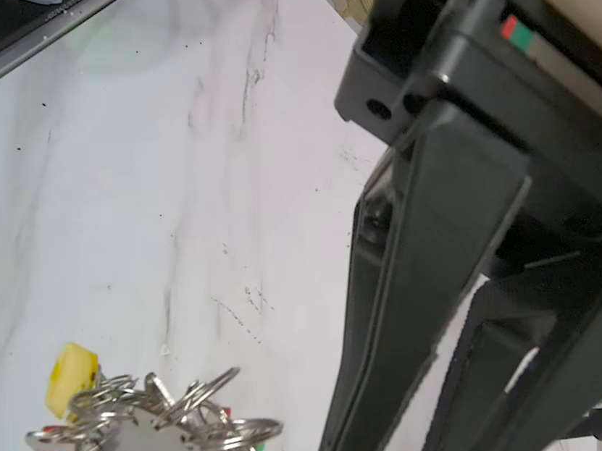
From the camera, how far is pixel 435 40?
0.294 ft

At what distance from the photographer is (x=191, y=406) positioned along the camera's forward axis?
0.426 feet

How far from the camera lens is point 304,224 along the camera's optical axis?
0.459 metres

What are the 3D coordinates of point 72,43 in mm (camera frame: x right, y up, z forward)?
(-156, 120, 418)

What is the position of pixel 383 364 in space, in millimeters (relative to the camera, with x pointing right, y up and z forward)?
(15, -24, 87)

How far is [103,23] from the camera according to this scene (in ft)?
1.437

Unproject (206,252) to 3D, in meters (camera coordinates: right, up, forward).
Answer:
(-0.066, -0.021, 0.400)

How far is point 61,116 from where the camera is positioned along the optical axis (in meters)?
0.391

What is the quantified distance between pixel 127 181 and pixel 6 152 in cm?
6.7

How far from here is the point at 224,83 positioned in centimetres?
47.6

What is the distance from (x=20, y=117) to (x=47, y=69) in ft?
0.141

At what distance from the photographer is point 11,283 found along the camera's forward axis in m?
0.332

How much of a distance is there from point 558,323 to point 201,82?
1.363 ft

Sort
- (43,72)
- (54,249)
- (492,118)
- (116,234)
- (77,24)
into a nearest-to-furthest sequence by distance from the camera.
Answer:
(492,118) → (54,249) → (116,234) → (43,72) → (77,24)

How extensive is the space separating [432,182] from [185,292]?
12.55 inches

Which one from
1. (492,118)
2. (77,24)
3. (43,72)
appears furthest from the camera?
(77,24)

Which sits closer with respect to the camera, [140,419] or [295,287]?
[140,419]

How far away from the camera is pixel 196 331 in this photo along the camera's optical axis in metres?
0.371

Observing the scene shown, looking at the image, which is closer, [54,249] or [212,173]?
[54,249]

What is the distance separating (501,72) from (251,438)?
9.5 cm

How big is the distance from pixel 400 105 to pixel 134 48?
388 mm

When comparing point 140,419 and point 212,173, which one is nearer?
point 140,419

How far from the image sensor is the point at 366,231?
0.127 metres
